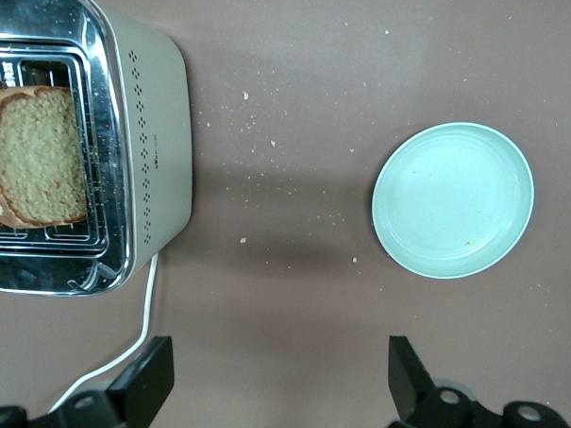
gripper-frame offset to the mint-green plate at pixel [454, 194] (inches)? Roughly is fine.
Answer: The gripper should go 8 in to the right, 2 in up and 12 in forward.
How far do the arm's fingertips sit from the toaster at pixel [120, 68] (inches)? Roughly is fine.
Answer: I'd put it at 9 in.
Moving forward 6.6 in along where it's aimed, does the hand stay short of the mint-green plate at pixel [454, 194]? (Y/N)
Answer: Y
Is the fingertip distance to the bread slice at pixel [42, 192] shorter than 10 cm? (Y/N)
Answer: N
